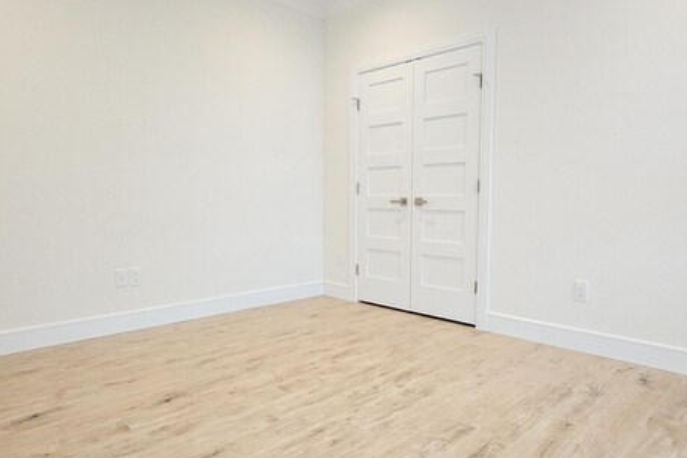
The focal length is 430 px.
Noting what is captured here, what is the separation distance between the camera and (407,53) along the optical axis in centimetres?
360

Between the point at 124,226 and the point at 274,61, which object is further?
the point at 274,61

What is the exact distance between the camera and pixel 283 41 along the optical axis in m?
4.03

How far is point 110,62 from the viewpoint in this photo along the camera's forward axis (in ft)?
9.99

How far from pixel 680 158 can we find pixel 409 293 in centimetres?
212

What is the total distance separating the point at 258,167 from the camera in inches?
154

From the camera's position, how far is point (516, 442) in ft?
5.54

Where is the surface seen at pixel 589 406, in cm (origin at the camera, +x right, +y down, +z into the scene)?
(117, 84, 199)

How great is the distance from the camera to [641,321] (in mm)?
2491

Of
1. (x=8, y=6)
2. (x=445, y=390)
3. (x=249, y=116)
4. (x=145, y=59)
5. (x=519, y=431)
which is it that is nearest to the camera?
(x=519, y=431)

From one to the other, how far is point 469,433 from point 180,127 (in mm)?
2940

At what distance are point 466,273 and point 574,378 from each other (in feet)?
3.76

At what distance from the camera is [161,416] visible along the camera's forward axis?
1933 mm

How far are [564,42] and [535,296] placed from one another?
66.4 inches

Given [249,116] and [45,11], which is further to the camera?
[249,116]

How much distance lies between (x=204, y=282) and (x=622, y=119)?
323 cm

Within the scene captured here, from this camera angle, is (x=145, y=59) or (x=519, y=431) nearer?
(x=519, y=431)

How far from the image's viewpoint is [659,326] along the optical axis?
2.43m

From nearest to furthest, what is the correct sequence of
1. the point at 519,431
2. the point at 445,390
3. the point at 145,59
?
1. the point at 519,431
2. the point at 445,390
3. the point at 145,59

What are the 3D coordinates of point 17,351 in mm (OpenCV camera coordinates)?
(-2040, 770, 2738)

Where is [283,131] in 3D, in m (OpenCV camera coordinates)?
(-0.56, -0.92, 4.09)

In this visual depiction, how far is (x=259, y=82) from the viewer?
3872 mm

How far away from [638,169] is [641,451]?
5.27 ft
